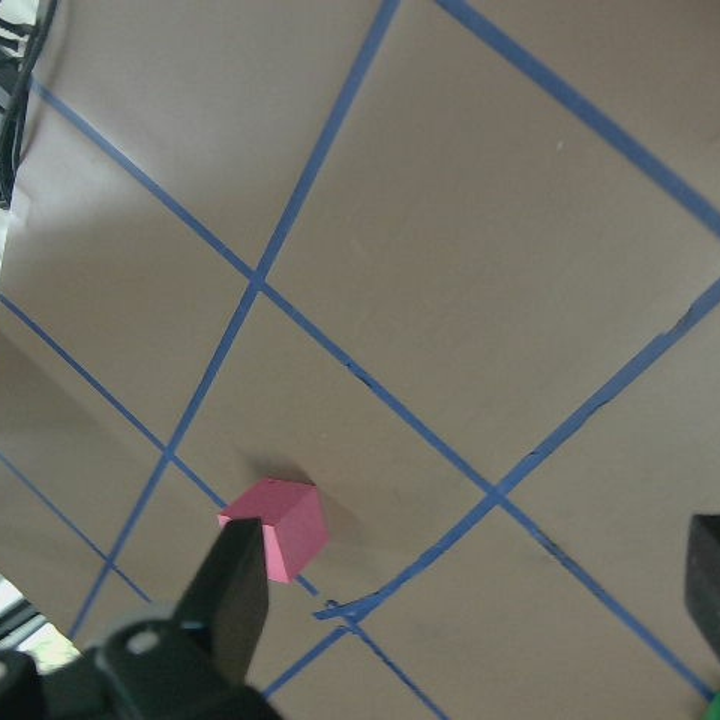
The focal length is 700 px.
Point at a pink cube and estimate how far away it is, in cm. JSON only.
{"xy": [287, 506], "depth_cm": 55.3}
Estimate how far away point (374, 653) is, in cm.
63.3
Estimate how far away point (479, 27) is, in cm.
37.0
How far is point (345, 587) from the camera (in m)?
0.614
